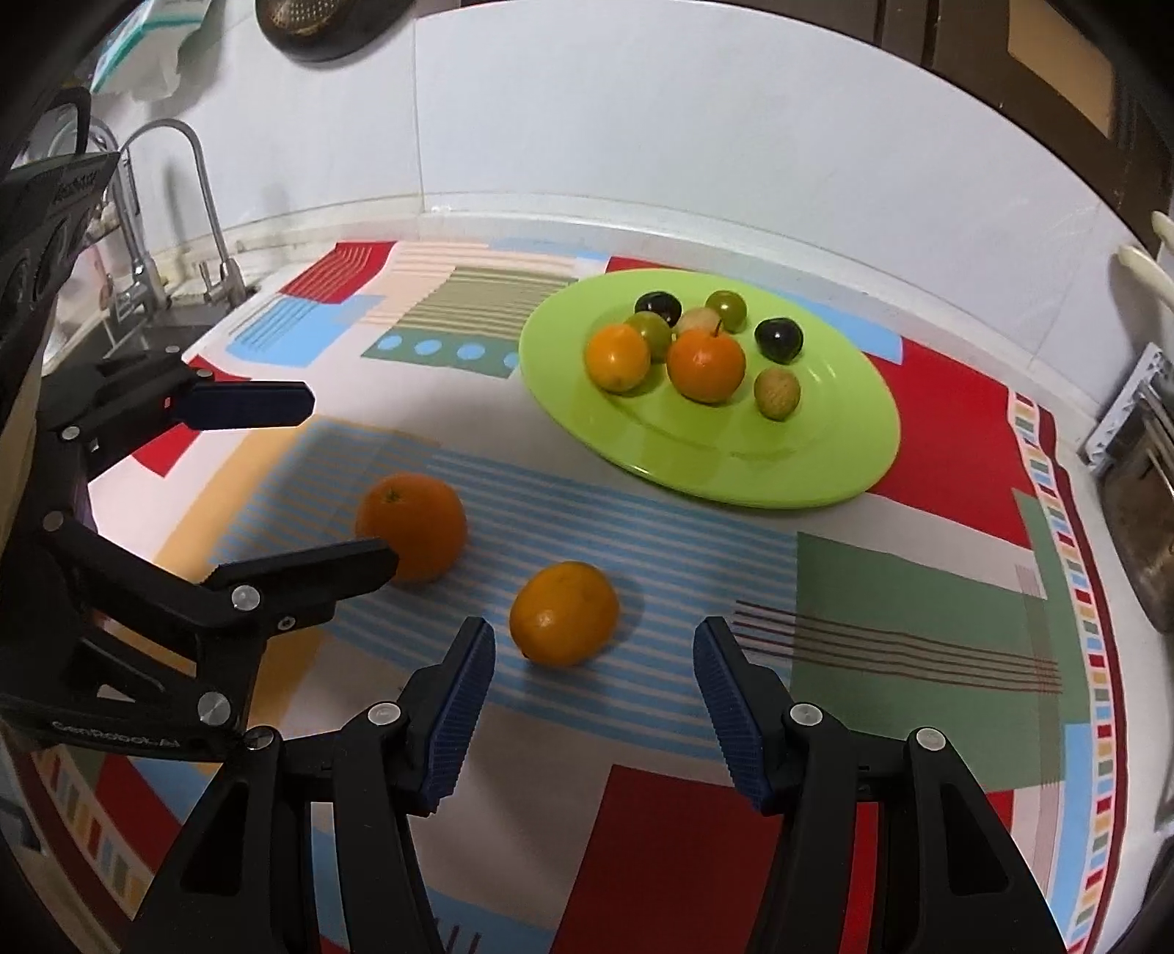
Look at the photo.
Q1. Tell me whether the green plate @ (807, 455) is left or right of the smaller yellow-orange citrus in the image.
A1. right

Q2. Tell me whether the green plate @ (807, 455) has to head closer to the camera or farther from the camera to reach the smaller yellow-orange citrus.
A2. closer

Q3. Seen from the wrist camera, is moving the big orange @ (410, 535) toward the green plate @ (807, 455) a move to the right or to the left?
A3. right

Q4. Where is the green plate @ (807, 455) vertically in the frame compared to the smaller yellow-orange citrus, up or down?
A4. up

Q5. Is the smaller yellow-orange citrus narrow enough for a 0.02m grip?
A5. no

